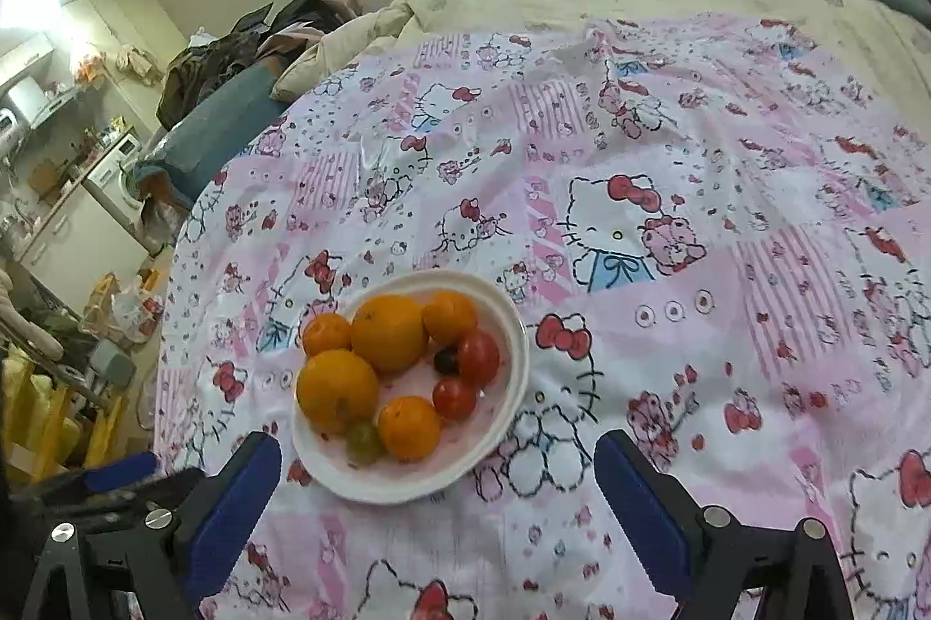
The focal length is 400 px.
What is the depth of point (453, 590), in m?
0.205
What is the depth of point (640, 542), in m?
0.077
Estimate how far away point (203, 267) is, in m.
0.484
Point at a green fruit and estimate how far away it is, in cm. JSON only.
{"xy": [364, 449], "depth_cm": 27.1}
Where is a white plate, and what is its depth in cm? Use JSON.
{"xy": [386, 484], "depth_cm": 25.0}
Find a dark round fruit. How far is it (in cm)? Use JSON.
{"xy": [444, 362], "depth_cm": 29.9}
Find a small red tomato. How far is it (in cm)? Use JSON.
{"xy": [454, 396], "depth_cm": 26.2}
